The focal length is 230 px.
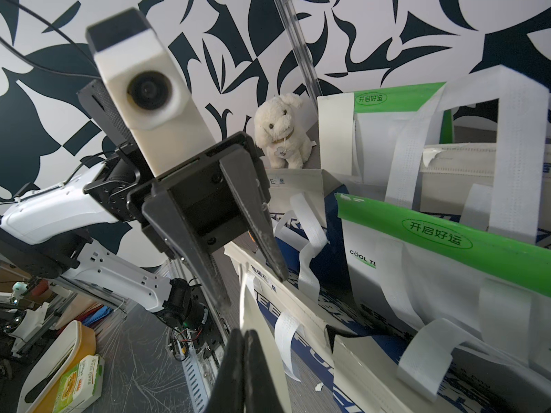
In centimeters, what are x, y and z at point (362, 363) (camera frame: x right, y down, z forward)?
(6.7, 11.5, 18.8)

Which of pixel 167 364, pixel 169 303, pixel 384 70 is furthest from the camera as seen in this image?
pixel 384 70

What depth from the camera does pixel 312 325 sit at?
0.226 metres

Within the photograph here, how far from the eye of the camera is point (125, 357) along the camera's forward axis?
63.6cm

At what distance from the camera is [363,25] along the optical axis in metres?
0.616

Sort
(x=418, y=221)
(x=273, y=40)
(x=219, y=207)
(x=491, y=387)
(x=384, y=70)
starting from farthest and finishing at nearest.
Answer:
(x=273, y=40) → (x=384, y=70) → (x=491, y=387) → (x=418, y=221) → (x=219, y=207)

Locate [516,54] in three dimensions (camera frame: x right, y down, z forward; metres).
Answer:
(0.425, -0.253, 0.465)

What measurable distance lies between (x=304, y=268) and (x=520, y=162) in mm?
203

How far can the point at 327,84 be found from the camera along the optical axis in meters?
0.849

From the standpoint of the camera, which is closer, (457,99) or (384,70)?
(457,99)

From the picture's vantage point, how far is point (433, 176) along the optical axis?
0.894 feet

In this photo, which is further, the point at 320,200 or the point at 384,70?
the point at 384,70

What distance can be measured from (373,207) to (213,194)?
0.552 feet

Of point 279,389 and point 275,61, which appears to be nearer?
point 279,389

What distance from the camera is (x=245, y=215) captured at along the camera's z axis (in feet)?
0.457

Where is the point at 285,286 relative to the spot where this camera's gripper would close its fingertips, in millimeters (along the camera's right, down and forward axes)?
(19, 29, 155)

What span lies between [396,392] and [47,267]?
1.578 feet

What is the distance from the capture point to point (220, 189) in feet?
0.533

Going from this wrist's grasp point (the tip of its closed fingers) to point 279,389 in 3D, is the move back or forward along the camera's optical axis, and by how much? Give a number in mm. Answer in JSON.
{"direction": "forward", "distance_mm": 19}

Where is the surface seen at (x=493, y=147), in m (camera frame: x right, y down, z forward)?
(0.190, -0.048, 0.227)

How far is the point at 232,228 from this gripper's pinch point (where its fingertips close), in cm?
9.8

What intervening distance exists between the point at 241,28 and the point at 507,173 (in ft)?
2.405

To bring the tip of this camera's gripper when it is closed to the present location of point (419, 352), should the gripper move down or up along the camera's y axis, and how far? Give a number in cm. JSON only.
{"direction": "down", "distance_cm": 5.6}

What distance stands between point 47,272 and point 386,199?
0.515 m

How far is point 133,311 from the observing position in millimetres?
745

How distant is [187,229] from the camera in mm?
135

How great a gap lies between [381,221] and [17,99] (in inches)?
30.03
